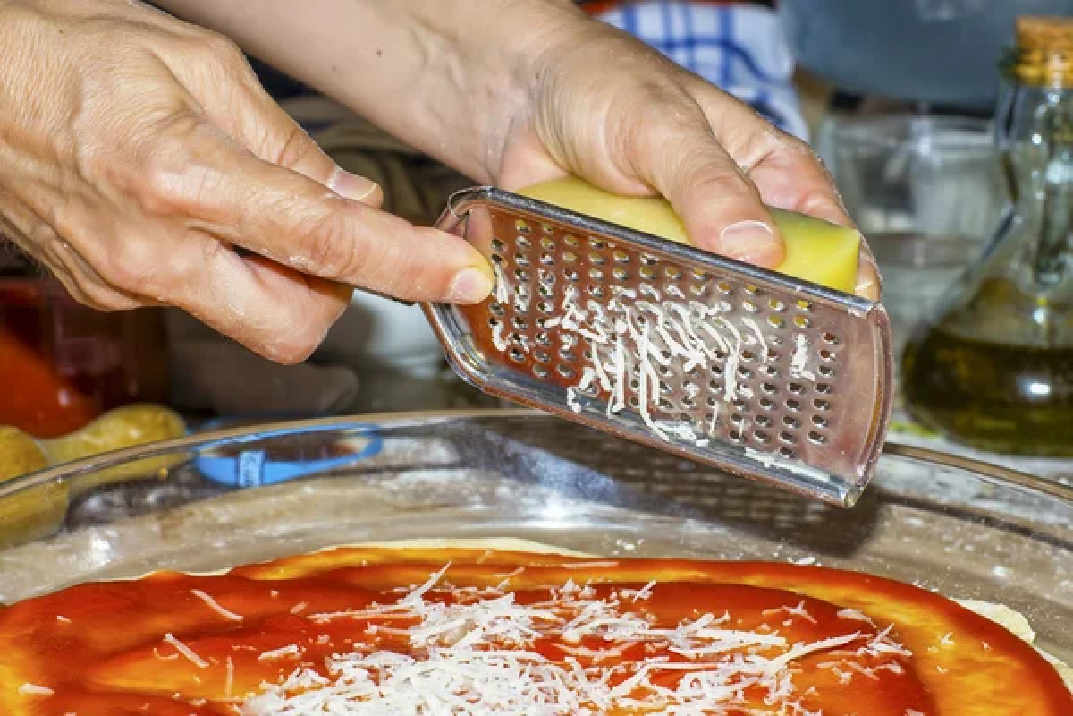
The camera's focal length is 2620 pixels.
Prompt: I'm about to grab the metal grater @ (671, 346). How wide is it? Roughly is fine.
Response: 6 centimetres

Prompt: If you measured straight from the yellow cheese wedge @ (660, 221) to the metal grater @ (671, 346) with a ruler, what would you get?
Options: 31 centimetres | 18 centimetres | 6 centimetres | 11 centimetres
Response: 6 centimetres

